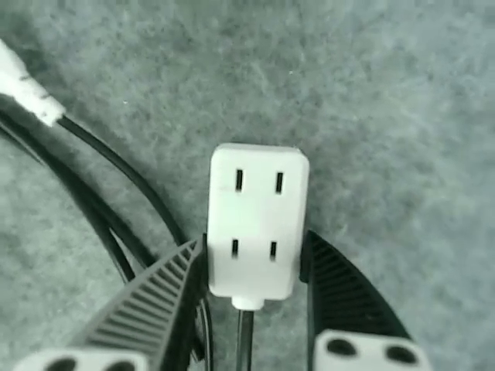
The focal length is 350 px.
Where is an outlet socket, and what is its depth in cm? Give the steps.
Pixel: (257, 225)
Edges: (250, 309), (261, 145)
Size in the image = √((261 - 250)² + (309 - 145)²) = 164 px
Actual size ≈ 5.4 cm
Depth = focal length · actual size / size in the image = 350 · 5.4 / 164 = 11.5 cm
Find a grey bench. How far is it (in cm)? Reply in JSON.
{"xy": [387, 93], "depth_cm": 11.5}
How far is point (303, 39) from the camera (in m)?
0.113
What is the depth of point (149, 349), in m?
0.076
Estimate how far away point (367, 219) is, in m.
0.125
